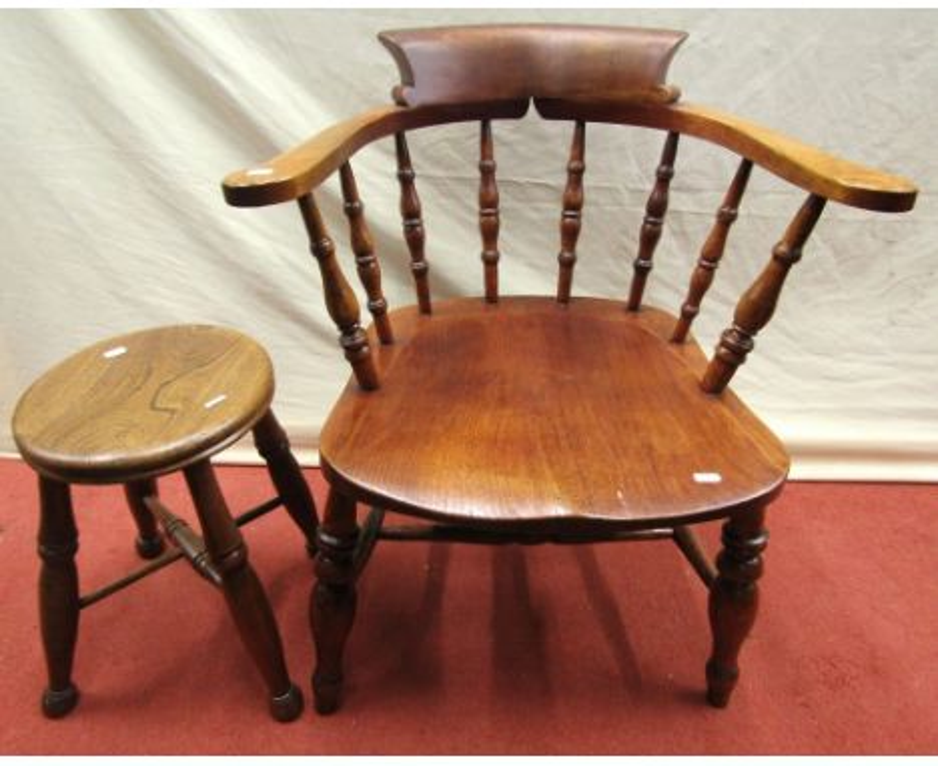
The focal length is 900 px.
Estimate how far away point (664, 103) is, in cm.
102.3
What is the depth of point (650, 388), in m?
0.970
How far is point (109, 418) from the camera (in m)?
0.935
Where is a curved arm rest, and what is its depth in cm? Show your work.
Pixel: (756, 151)
Edge pixels: (540, 99), (912, 195)
Span in pixels = sqrt((912 - 540)^2 + (195 - 99)^2) = 384 px
Real span ≈ 35.5 cm
Distance = focal length * real span / span in pixels = 900 * 35.5 / 384 = 83.2 cm
